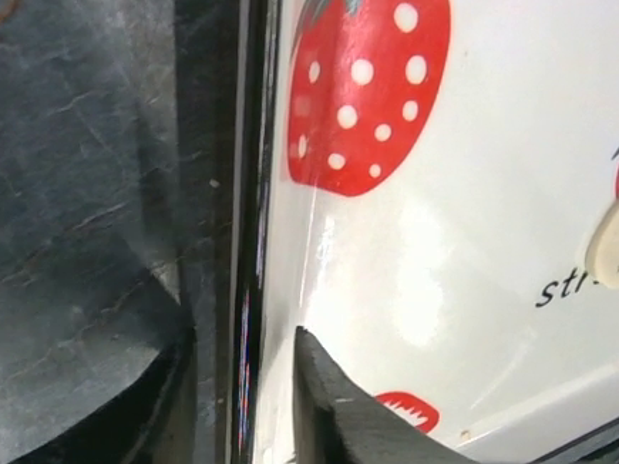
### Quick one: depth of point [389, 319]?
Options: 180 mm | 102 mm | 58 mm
180 mm

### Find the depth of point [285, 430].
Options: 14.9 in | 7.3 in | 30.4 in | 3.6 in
7.3 in

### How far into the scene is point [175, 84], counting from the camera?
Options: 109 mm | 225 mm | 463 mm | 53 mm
109 mm

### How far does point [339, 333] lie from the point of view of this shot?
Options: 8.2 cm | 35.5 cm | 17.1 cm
17.1 cm

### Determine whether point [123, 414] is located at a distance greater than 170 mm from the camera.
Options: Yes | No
No

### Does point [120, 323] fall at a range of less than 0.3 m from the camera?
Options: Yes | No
Yes

